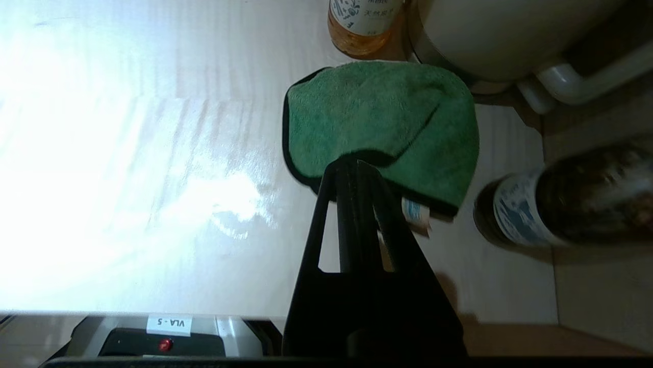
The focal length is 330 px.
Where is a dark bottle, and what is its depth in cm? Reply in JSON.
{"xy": [561, 204], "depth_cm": 20.5}
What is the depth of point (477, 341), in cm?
30.0
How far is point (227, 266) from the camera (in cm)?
29.6
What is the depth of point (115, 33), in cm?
32.5
